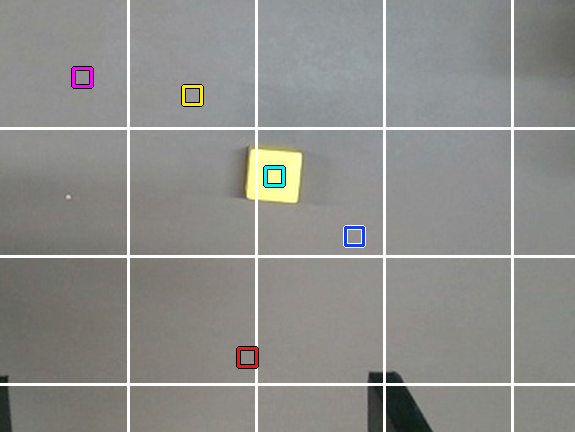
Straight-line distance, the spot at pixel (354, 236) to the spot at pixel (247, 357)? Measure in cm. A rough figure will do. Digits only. 17
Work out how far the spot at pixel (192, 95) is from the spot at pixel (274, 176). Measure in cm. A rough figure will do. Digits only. 12
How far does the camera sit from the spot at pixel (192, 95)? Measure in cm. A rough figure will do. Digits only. 61
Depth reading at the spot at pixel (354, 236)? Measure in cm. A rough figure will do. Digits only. 65
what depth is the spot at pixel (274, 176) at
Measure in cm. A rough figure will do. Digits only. 59
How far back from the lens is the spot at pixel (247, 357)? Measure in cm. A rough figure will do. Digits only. 67
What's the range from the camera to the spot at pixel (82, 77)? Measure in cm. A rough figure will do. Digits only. 60
